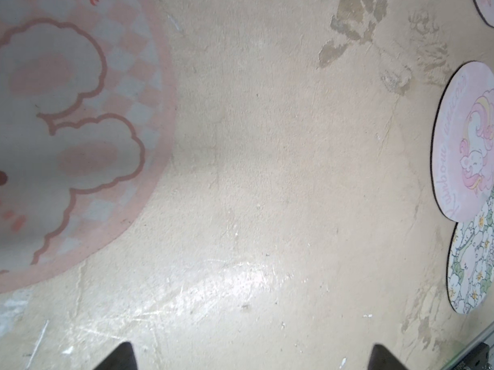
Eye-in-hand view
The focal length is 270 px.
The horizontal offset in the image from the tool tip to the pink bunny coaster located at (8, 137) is 0.11 m left.
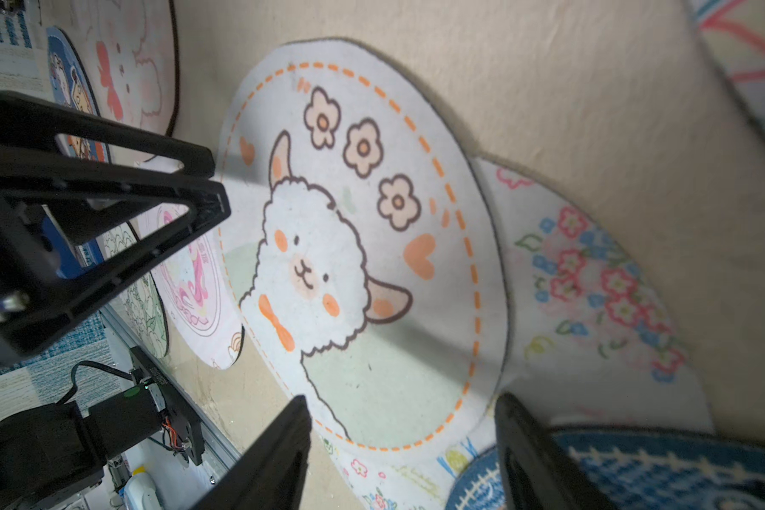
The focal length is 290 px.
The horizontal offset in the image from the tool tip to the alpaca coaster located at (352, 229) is 0.02 m left.
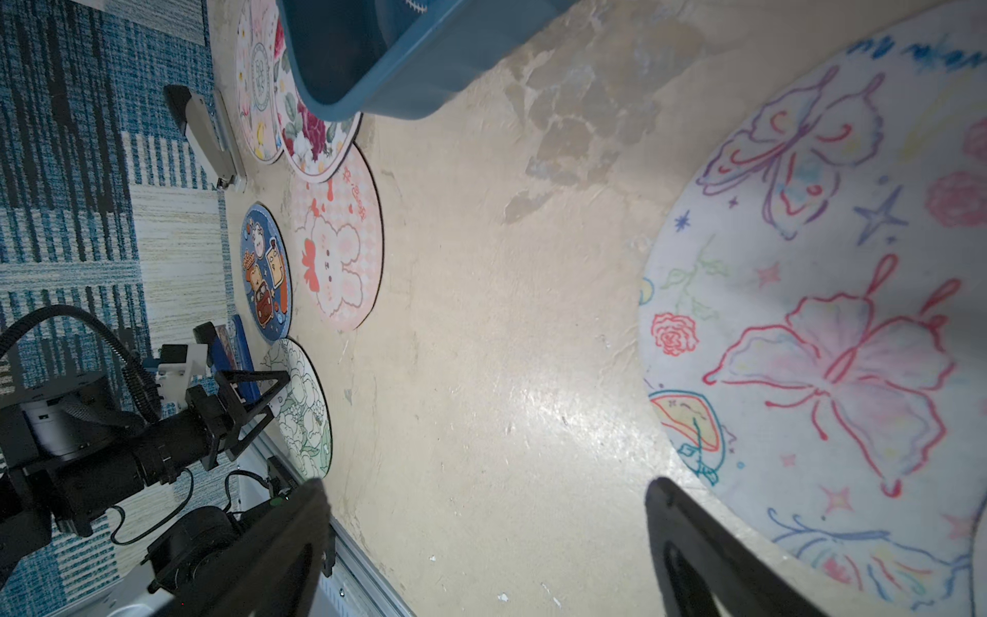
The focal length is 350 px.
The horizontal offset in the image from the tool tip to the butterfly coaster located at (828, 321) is 0.12 m right.
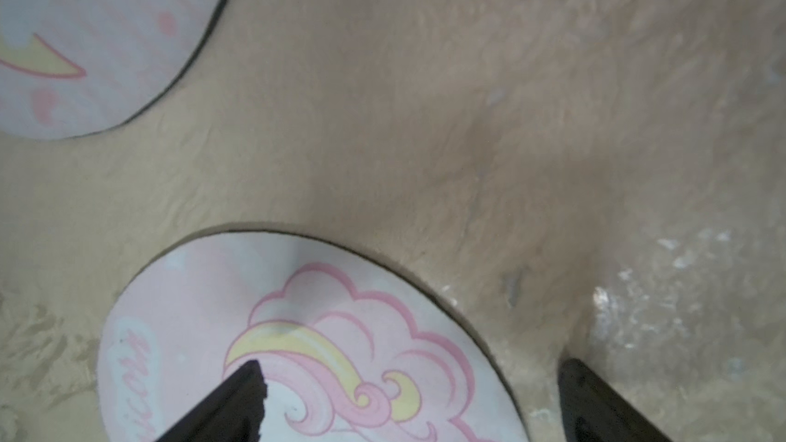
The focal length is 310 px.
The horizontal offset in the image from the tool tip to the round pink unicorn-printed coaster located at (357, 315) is 0.02 m left.
